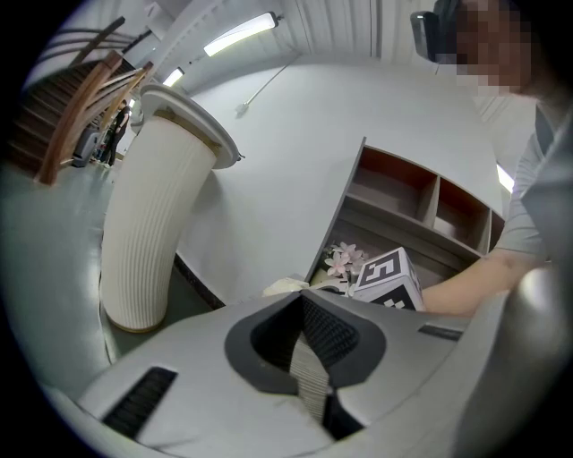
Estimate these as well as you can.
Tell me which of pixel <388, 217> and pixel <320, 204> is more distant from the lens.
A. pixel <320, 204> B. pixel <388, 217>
A
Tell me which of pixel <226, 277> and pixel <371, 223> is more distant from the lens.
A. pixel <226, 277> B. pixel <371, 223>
A
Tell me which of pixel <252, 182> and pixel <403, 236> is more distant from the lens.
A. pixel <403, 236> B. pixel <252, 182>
B
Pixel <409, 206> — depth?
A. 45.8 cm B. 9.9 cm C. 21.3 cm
A
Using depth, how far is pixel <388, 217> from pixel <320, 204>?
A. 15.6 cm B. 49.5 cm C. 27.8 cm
C
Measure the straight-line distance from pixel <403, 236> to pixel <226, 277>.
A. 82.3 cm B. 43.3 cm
A
